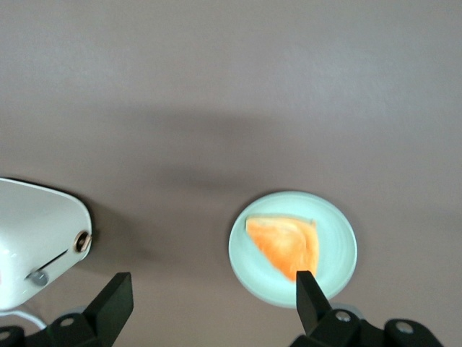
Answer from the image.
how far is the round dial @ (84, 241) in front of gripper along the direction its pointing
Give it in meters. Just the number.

0.316

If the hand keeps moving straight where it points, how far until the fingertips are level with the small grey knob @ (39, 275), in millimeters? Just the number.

209

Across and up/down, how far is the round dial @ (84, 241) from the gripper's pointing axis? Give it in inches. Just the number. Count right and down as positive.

-10.0, 4.1

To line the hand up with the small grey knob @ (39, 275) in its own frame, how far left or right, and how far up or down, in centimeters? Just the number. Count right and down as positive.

-25.9, 11.4

